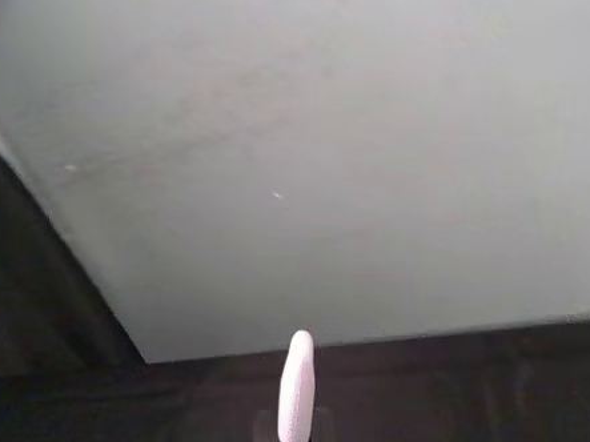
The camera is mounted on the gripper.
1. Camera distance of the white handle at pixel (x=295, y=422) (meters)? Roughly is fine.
approx. 0.14 meters
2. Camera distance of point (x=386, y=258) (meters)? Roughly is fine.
approx. 0.78 meters
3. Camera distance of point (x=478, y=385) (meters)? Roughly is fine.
approx. 0.38 meters
